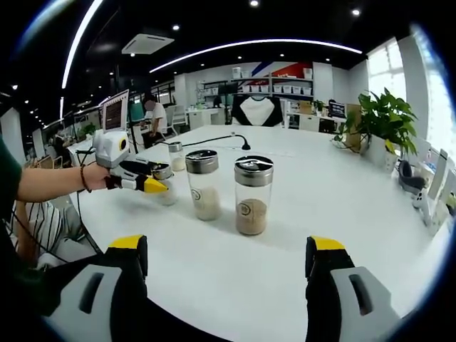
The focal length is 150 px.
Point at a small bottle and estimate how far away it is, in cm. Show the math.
Pixel: (174, 147)
Endpoints: (174, 142), (179, 170)
Size in the image = √((179 − 174)² + (170 − 142)²) = 28 px
Physical size ≈ 8.8 cm
Distance from the camera = focal length × physical size ÷ size in the image = 150 × 8.8 ÷ 28 = 47.1 cm
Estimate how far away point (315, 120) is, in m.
2.285
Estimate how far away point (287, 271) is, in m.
0.163
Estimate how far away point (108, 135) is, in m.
0.224
